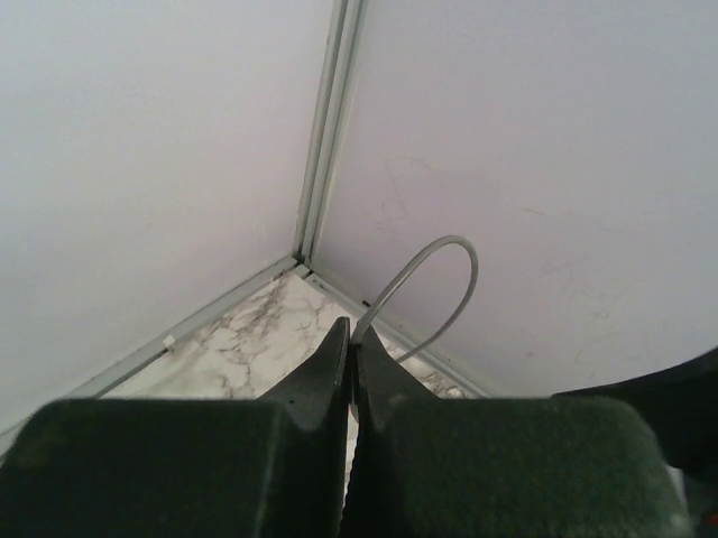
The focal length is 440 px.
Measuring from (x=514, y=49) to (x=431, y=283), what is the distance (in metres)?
0.344

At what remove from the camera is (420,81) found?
1.814ft

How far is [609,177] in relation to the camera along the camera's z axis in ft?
1.572

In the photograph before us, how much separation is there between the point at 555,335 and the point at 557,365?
53 millimetres

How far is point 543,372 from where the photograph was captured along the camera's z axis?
648 mm

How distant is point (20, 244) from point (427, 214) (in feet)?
1.562

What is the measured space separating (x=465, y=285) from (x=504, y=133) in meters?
0.230

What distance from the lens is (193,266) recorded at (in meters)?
0.598

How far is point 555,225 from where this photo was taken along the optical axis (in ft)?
1.765

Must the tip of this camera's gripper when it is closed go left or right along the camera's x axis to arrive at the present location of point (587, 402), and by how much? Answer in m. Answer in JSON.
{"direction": "right", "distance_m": 0.024}

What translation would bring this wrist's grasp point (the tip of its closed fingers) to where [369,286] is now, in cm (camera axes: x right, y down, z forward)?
(2.6, 1.0, 62.6)

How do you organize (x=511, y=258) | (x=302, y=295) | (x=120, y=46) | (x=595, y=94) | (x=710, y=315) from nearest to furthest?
(x=120, y=46), (x=595, y=94), (x=710, y=315), (x=511, y=258), (x=302, y=295)

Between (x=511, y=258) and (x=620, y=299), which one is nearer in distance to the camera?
(x=620, y=299)

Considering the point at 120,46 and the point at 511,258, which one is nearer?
the point at 120,46

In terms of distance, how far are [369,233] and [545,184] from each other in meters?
0.287

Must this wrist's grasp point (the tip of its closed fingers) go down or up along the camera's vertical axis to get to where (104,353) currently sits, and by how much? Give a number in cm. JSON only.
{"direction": "down", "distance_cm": 8.5}

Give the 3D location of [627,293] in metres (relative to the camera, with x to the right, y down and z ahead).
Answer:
(0.324, 0.027, 0.525)

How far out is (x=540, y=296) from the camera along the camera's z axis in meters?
0.595

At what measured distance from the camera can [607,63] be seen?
17.09 inches

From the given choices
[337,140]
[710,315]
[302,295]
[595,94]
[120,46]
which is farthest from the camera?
[302,295]

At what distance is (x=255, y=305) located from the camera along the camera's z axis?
2.207 ft

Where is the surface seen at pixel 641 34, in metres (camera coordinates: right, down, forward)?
(0.267, -0.223, 0.410)

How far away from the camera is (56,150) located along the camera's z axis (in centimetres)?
36.9

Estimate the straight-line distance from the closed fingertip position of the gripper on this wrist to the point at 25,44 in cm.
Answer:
33.7

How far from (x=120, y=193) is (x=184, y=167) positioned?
0.078 meters

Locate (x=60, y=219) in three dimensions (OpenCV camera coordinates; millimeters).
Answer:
(-277, -48, 404)

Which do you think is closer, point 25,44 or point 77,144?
point 25,44
